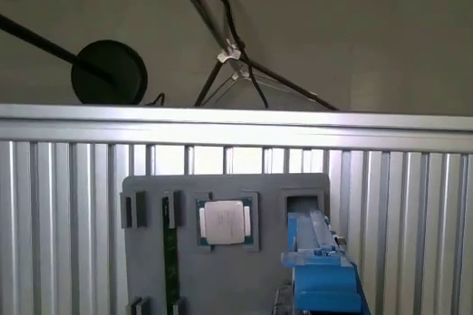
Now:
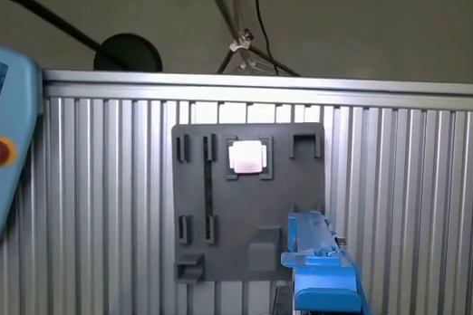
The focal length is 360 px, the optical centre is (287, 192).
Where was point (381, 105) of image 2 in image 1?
[407, 148]
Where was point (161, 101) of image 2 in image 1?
[109, 144]
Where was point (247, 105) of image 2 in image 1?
[225, 149]
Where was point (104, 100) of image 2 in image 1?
[32, 142]
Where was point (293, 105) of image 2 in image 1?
[285, 148]
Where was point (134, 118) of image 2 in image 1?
[73, 165]
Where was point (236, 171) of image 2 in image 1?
[209, 242]
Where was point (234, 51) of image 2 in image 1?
[223, 61]
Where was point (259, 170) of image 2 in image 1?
[241, 240]
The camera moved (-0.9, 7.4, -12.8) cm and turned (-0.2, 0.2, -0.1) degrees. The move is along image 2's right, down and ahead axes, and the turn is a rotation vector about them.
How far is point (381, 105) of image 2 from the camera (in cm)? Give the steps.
In image 1: (407, 148)
Lens distortion: small
Without the rotation = (407, 148) rotated by (0.2, -0.2, 0.1) degrees = (406, 147)
Parallax in y = 147 - 105 = 42 px
Pixels from centre = 147 - 192 = -45 px
Depth = (focal length * move down - pixels from centre * move ahead) / parallax = (360 * 7.4 - (-45) * (-12.8)) / 42 = (2664 - 576) / 42 = 2088 / 42 = 49.7 cm
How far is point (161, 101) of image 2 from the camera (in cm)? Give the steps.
In image 1: (109, 144)
Lens distortion: small
Without the rotation = (109, 144) rotated by (0.2, -0.2, 0.1) degrees = (107, 142)
Parallax in x = 107 - 161 = -54 px
Pixels from centre = 107 - 287 = -180 px
Depth = (focal length * move right - pixels from centre * move ahead) / parallax = (360 * (-0.9) - (-180) * (-12.8)) / (-54) = (-324 - 2304) / (-54) = -2628 / (-54) = 48.7 cm
